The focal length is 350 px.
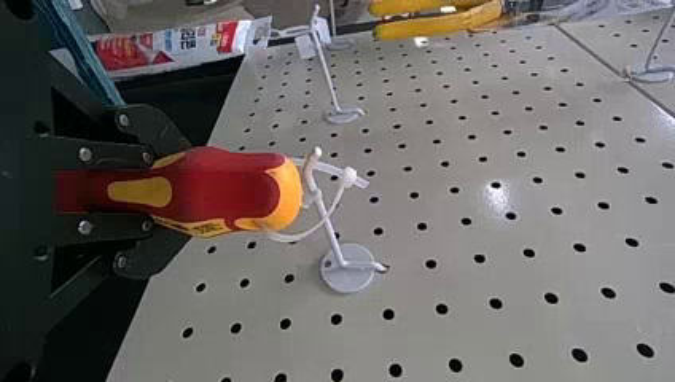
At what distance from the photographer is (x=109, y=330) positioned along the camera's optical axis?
220 millimetres

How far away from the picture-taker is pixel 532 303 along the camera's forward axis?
0.618ft

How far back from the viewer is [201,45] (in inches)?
10.95

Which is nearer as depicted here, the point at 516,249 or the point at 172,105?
the point at 516,249

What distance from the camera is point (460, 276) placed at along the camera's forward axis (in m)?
0.206

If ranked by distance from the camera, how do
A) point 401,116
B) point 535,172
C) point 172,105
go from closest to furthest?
1. point 535,172
2. point 401,116
3. point 172,105

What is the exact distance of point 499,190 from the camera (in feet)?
0.821

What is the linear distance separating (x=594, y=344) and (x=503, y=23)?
0.230m

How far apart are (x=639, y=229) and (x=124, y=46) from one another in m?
0.396

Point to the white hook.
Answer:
[328,215]

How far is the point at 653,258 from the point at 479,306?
0.105 meters

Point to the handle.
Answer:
(231, 190)

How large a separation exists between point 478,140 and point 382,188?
0.097m

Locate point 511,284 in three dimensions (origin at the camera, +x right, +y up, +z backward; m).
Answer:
(0.097, -0.055, -0.198)

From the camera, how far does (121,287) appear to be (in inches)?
9.60

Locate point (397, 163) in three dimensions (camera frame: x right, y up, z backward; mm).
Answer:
(45, 22, -287)

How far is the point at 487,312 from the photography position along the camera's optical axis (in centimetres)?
18.8

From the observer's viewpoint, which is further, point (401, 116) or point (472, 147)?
point (401, 116)

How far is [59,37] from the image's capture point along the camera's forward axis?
0.666ft
